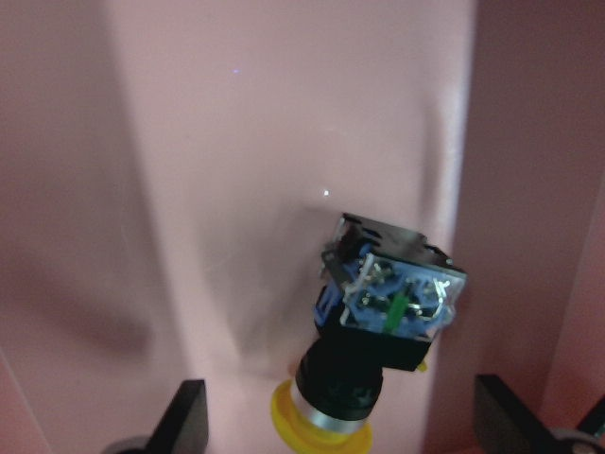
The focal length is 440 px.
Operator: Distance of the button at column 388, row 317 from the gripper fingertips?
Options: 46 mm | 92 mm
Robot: 46 mm
